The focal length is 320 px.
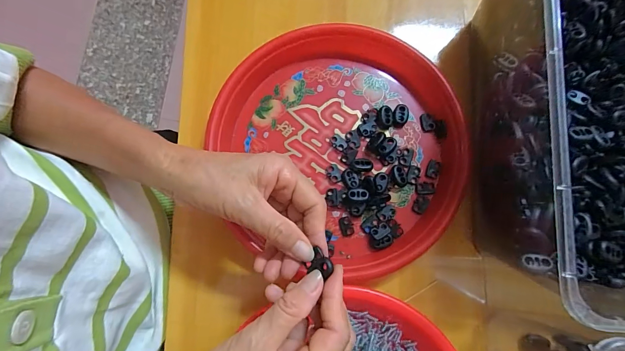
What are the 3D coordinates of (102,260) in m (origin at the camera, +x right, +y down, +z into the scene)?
(-0.159, 0.064, 0.243)

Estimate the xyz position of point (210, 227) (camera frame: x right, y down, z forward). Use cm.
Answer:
(-9.7, 4.9, 30.6)

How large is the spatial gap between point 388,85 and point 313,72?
0.078 metres

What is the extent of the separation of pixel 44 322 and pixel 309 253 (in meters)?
0.175

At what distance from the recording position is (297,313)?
209mm

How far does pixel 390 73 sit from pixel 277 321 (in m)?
0.258

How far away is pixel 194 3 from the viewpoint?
0.381 meters

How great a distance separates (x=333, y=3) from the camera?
1.231 feet

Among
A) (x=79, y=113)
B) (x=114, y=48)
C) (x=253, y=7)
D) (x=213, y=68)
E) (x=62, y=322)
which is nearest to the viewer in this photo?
(x=62, y=322)

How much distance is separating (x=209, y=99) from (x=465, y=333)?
409 mm

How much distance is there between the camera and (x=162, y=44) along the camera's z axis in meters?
0.900

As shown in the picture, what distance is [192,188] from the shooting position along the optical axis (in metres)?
0.225

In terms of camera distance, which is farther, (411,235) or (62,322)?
(411,235)

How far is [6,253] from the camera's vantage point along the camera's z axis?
177 mm

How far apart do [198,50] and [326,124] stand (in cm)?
21.7

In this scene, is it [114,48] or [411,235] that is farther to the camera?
[114,48]

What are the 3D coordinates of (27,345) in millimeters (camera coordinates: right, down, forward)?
(-168, 100, 190)

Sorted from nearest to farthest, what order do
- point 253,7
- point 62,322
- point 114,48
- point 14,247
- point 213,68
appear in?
point 14,247 < point 62,322 < point 253,7 < point 213,68 < point 114,48

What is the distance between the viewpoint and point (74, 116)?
26.5 cm

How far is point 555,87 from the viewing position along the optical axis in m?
0.195

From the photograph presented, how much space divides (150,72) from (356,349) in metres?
0.891

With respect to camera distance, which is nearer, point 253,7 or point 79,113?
point 79,113

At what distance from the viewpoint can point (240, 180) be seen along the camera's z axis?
22.5 centimetres
